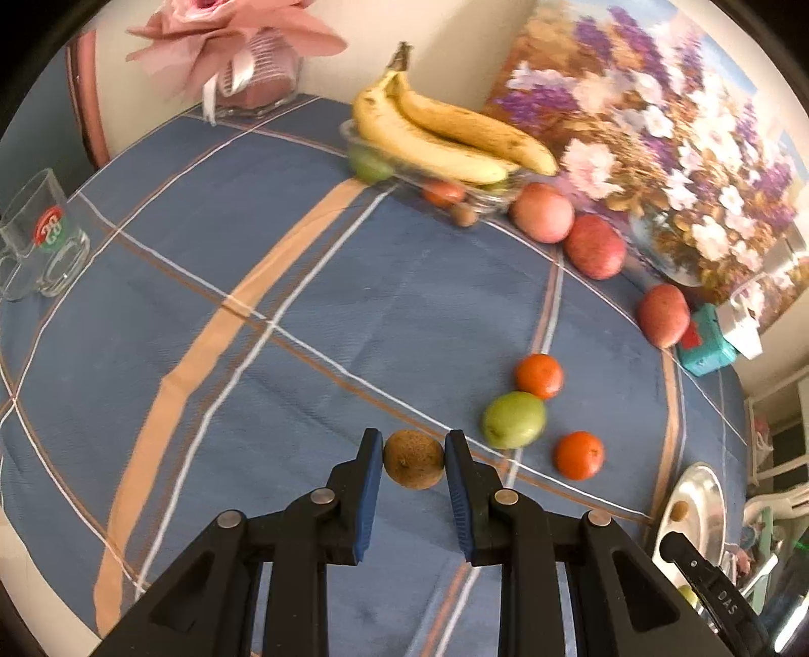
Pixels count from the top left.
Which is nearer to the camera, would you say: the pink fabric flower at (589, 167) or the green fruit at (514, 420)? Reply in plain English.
The green fruit, it seems.
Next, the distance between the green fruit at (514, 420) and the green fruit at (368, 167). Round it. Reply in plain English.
Just about 26 cm.
